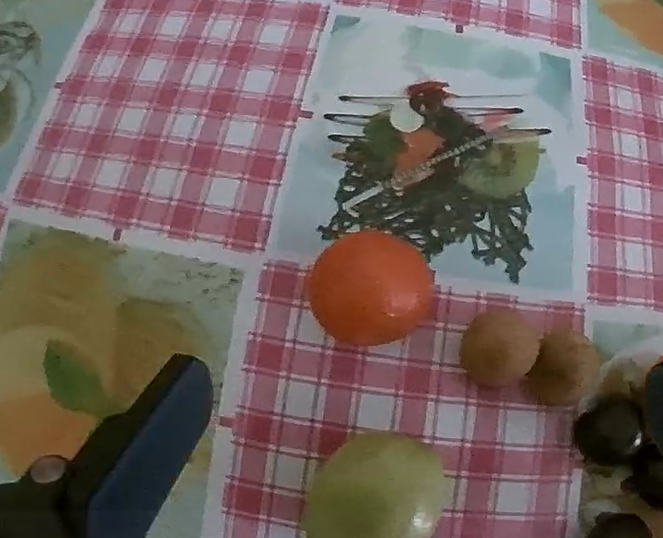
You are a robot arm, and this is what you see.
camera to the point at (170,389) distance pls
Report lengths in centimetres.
Approximately 9.6 centimetres.

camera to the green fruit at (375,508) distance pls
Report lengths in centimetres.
Approximately 13.6 centimetres.

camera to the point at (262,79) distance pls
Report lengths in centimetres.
Approximately 21.1 centimetres.

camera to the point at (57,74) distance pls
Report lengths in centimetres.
Approximately 21.8 centimetres.

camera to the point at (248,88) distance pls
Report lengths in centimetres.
Approximately 21.0 centimetres.

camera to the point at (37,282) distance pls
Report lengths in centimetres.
Approximately 19.1 centimetres.

